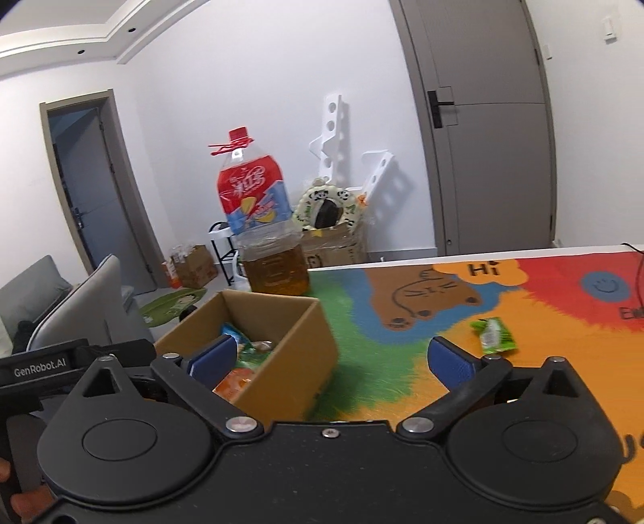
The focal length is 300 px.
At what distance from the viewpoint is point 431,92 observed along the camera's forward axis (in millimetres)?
1494

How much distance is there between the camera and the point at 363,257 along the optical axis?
6.354 feet

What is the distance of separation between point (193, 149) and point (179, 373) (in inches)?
98.20

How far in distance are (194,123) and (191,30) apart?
2.634 feet

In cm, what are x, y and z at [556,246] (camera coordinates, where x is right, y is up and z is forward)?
(150.2, 13.0, 159.2)

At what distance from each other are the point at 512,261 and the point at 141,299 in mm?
3046

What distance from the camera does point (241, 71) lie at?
171.4 centimetres

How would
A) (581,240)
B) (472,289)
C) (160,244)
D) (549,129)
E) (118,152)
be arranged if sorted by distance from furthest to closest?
(160,244)
(118,152)
(549,129)
(581,240)
(472,289)

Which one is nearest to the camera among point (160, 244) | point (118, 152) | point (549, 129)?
point (549, 129)

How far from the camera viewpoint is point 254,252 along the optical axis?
47.4cm

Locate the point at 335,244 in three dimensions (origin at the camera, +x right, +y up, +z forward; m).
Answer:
(0.032, 0.129, 1.774)

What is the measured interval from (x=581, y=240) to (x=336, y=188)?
1.424m

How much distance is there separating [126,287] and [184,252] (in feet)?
3.563

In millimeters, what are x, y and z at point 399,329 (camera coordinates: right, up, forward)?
(90, -83, 383)

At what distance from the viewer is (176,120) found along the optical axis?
2.027 meters

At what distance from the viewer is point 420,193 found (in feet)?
5.968

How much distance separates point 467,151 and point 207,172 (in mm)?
1905

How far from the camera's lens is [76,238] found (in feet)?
5.574

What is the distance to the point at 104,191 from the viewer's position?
7.299 ft

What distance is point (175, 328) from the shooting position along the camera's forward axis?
30.9cm

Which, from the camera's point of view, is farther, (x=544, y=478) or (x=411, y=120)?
(x=411, y=120)

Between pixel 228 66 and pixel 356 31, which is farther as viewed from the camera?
pixel 228 66

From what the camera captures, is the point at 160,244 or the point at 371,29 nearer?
the point at 371,29
